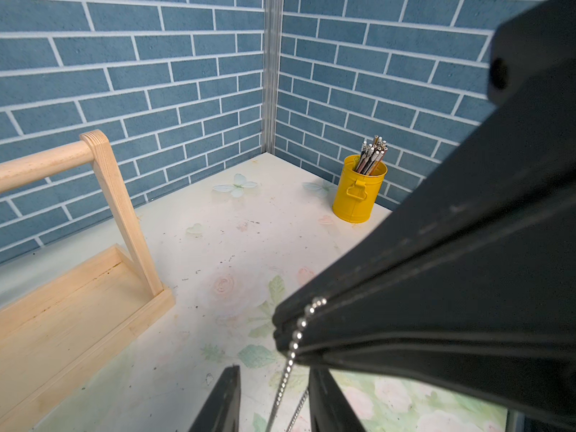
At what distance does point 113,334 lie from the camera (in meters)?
0.289

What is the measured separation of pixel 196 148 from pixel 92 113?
0.236 meters

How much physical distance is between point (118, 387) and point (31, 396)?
83 mm

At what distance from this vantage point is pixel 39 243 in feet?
1.440

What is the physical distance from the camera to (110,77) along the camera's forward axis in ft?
1.435

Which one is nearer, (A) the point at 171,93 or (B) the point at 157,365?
(B) the point at 157,365

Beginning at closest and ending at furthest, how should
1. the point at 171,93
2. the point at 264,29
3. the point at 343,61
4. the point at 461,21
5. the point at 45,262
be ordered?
the point at 45,262
the point at 461,21
the point at 171,93
the point at 343,61
the point at 264,29

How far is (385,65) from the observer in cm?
54.5

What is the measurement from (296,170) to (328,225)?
24.0 centimetres

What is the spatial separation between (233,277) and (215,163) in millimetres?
402

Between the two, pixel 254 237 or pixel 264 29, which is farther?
pixel 264 29

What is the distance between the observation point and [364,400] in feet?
0.980

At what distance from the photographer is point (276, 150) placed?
83.0 centimetres

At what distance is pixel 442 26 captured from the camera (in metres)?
0.469

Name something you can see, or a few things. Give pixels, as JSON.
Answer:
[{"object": "necklace", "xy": [297, 336]}]

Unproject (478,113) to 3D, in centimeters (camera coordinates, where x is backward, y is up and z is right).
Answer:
(-48.3, 17.6, 35.1)

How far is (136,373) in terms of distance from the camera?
0.289 meters

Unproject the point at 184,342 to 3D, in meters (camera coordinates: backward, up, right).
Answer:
(-0.325, -0.168, -0.147)
